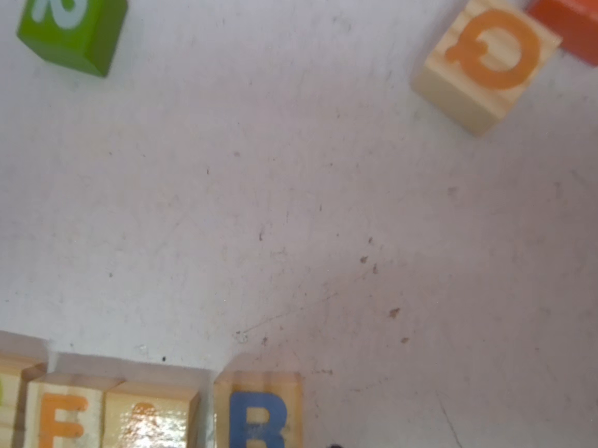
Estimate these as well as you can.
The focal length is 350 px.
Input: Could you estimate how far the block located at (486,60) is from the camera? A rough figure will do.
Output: around 11 cm
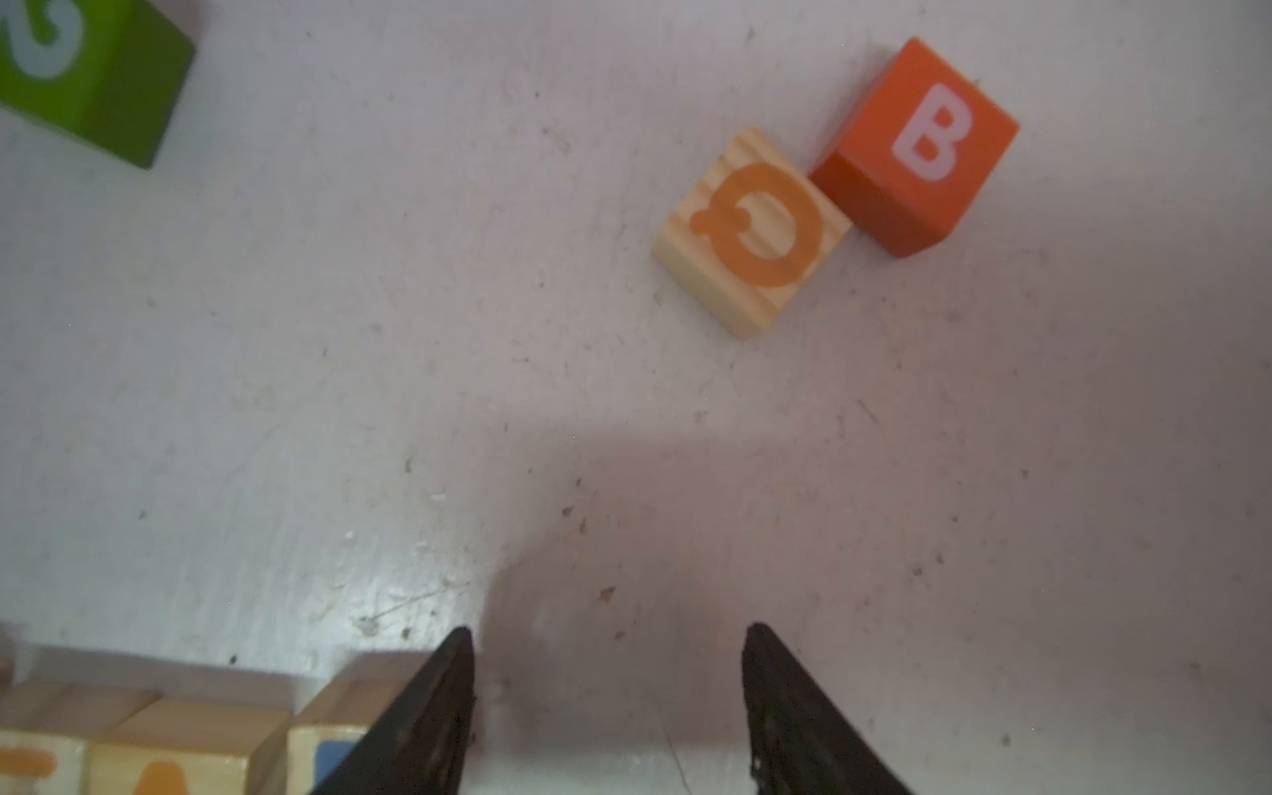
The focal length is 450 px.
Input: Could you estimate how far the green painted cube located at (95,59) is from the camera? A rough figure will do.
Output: around 9 cm
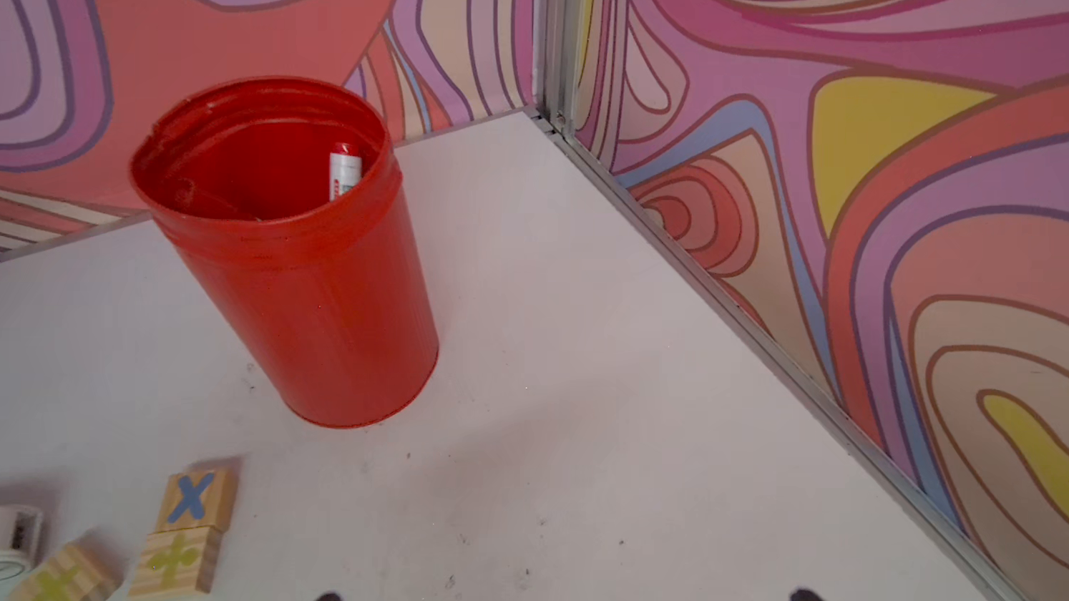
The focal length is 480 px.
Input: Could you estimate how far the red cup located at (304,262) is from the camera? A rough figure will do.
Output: around 20 cm
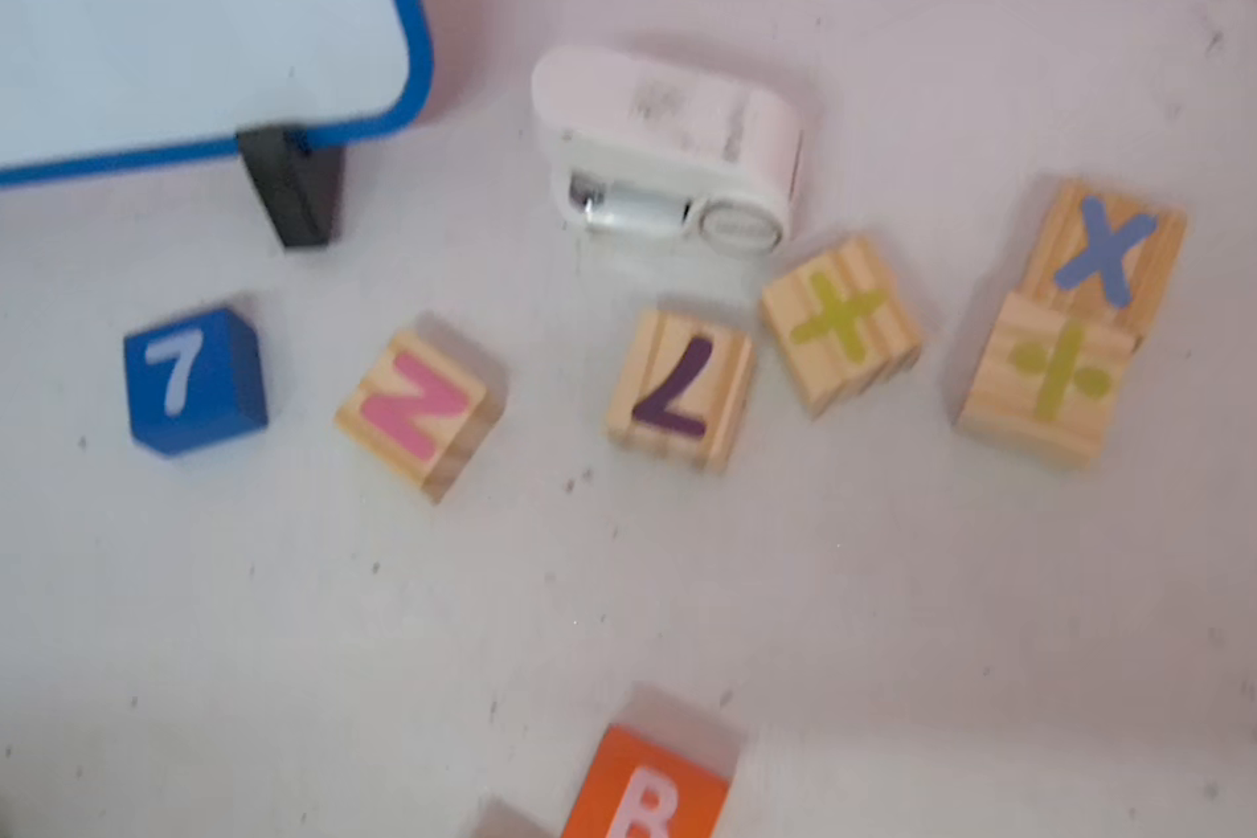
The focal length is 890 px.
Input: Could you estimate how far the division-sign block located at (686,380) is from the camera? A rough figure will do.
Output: around 22 cm
